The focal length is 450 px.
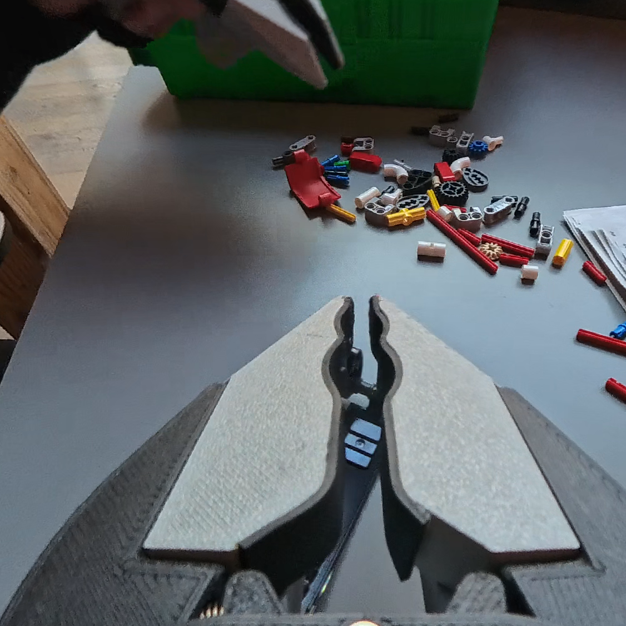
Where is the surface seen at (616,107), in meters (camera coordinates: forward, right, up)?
(0.344, 0.243, 0.164)

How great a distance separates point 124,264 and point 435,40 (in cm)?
26.6

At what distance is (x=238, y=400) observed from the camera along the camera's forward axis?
9.3cm

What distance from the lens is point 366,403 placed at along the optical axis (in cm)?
19.7

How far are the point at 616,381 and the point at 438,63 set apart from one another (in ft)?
0.881

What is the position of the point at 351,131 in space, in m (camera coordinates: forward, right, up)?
(0.361, 0.033, 0.141)

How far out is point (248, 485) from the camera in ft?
0.241

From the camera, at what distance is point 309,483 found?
73mm

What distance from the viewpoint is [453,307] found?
23.3cm

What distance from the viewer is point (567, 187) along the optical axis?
28.5 centimetres

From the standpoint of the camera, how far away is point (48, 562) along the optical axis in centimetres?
6.4

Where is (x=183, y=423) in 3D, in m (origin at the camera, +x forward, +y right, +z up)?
(0.088, -0.024, -0.022)

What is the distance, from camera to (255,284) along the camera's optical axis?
10.29 inches

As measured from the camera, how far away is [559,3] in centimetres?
47.0
